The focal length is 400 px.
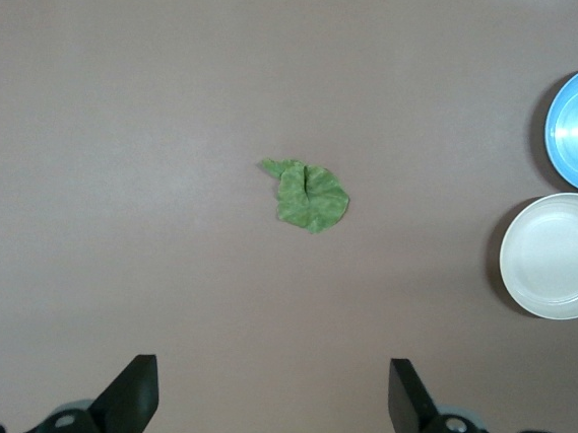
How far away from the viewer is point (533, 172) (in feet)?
2.003

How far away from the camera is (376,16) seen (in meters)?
0.609

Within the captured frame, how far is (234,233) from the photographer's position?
638 mm

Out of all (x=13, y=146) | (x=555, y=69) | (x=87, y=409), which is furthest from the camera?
(x=13, y=146)

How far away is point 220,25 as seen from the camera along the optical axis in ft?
2.039

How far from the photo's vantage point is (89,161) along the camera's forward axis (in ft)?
2.109

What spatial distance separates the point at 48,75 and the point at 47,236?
25.9cm

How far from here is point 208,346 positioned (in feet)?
2.134

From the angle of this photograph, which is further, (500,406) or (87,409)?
(500,406)

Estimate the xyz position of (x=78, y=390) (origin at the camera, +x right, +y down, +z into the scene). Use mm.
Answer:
(-359, 298, 666)

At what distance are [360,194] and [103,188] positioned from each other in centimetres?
41.4

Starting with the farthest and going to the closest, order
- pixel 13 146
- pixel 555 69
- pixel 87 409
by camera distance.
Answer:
pixel 13 146, pixel 555 69, pixel 87 409

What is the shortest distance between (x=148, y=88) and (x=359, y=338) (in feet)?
1.721

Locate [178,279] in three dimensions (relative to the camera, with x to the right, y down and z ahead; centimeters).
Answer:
(-18.1, 10.4, 64.7)

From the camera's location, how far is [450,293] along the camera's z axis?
0.626 meters

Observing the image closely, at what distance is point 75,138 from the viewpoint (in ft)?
2.106

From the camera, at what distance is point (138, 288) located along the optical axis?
651 mm

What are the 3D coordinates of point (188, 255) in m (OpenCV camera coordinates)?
(-0.163, 0.063, 0.644)

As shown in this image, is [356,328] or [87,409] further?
[356,328]

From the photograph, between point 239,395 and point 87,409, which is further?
point 239,395

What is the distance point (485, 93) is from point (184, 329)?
0.612 meters

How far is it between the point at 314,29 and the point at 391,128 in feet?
0.634

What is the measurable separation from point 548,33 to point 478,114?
0.157 metres
